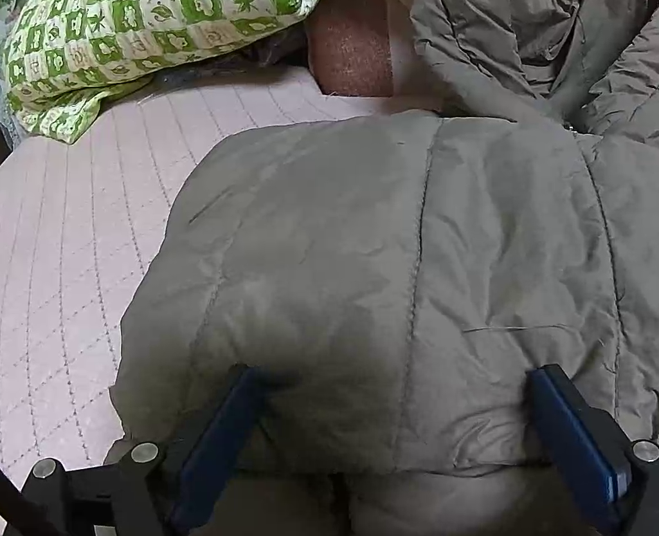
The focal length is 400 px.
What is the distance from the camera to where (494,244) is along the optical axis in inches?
4.89

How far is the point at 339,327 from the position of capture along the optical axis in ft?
0.37

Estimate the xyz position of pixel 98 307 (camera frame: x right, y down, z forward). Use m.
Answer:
(-0.149, 0.025, 0.221)

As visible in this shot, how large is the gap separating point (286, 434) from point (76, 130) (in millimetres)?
482

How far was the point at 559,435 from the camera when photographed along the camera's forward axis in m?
0.08

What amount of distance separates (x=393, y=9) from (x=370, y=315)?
0.37 meters

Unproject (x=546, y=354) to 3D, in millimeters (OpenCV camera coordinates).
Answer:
(60, 25, 97)

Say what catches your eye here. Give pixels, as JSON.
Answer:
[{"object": "bed", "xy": [45, 231]}]

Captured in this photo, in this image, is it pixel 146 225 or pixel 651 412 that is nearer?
pixel 651 412

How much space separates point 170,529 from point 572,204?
0.16 meters

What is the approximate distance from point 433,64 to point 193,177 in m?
0.18

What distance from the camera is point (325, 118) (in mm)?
365

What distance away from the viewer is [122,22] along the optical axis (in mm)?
321

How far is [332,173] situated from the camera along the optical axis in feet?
0.54

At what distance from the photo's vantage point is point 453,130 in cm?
17.1

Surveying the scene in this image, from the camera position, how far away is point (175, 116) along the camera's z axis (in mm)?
382

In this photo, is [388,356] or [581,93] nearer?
[388,356]

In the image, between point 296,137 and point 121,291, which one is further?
point 121,291
